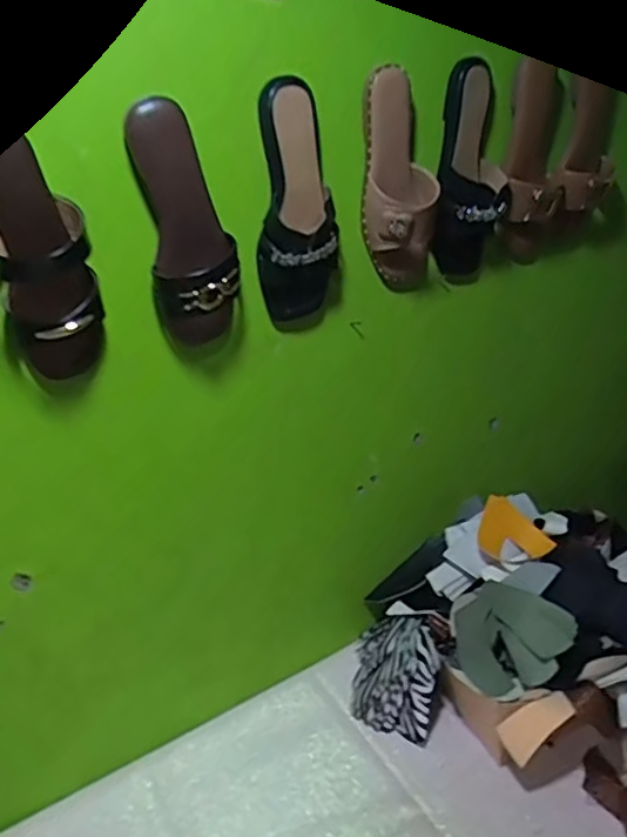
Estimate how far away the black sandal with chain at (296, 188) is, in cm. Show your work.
Edges: (297, 77), (297, 328)
Physical size ≈ 27.8 cm
Apparent size = 328 - 77 = 251 px
Focal length ≈ 670 px
Depth = focal length * physical size / apparent size = 670 * 27.8 / 251 = 74.2 cm
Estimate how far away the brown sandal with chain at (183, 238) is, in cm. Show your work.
Edges: (160, 96), (207, 347)
Physical size ≈ 26.3 cm
Apparent size = sqrt((207 - 160)^2 + (347 - 96)^2) = 255 px
Depth = focal length * physical size / apparent size = 670 * 26.3 / 255 = 69.1 cm
